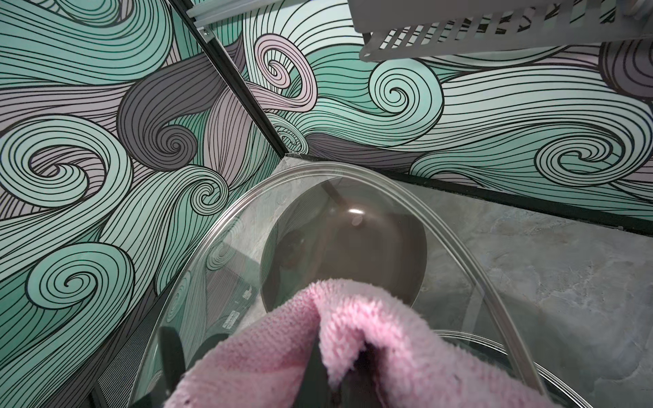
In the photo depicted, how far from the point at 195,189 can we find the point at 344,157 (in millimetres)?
418

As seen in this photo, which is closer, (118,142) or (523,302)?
(523,302)

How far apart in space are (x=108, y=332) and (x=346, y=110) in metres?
0.727

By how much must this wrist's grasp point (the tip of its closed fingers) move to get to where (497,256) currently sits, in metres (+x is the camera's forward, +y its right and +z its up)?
(0.299, 0.282, -0.037)

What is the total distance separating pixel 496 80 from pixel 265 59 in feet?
1.527

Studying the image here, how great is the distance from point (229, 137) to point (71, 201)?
35.2 centimetres

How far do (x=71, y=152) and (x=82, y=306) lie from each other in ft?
0.983

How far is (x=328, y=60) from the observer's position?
1.483 ft

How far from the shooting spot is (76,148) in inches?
17.08

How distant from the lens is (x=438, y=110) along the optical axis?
0.412 meters

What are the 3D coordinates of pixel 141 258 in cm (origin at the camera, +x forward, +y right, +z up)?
(55.3, -46.2, -12.8)

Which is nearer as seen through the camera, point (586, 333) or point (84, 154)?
point (586, 333)

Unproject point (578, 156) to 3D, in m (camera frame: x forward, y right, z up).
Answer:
(0.344, 0.370, 0.064)

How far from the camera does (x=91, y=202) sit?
46.5cm

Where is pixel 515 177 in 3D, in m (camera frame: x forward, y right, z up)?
(0.422, 0.337, 0.042)

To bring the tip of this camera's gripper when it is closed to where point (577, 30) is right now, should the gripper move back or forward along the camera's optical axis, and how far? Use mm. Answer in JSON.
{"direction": "forward", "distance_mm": 56}

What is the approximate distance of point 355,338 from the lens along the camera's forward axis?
6.5 centimetres

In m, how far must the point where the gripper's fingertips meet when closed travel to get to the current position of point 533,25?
0.228

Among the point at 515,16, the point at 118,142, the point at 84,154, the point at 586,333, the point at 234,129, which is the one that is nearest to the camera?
the point at 515,16

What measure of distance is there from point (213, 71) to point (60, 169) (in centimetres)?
36.7

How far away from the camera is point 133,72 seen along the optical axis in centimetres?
47.5

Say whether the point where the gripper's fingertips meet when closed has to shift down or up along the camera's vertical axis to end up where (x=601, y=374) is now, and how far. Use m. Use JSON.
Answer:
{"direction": "down", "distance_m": 0.150}

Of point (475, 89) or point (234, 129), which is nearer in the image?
point (475, 89)

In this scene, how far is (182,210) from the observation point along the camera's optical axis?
60.8cm

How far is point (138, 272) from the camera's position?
0.554 m

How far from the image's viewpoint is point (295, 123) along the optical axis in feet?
2.154

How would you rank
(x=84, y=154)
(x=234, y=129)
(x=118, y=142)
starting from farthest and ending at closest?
(x=234, y=129) > (x=118, y=142) > (x=84, y=154)
